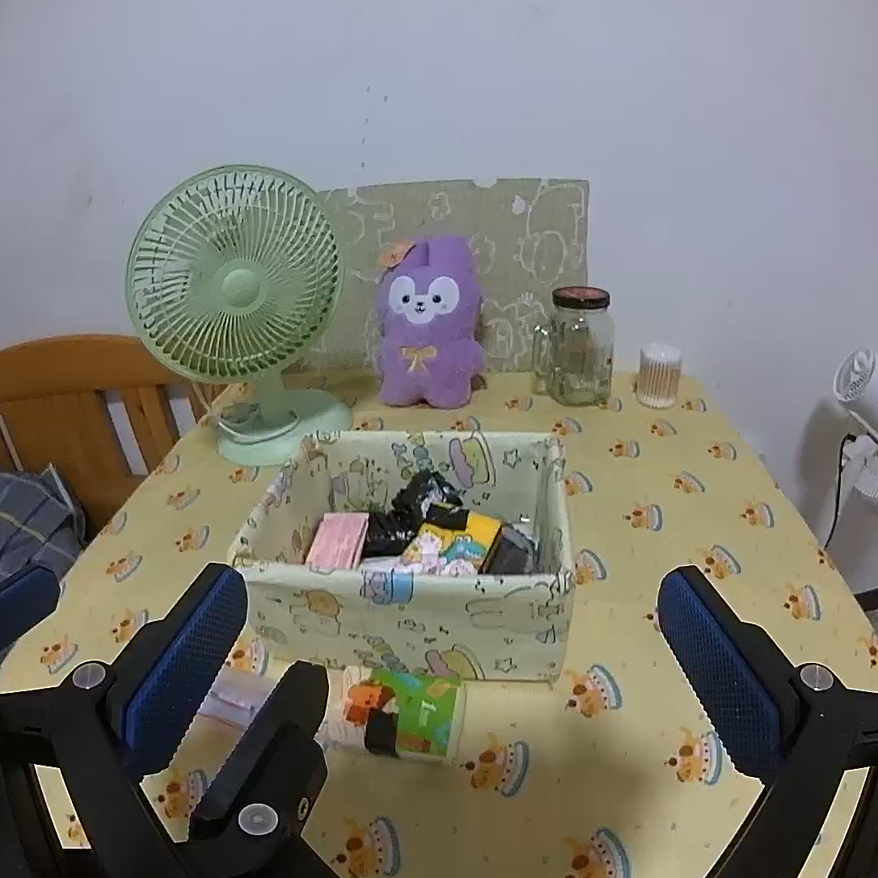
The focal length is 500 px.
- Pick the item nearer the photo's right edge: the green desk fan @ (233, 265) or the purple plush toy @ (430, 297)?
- The purple plush toy.
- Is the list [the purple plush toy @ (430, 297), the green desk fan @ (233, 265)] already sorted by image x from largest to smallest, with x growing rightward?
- Yes.
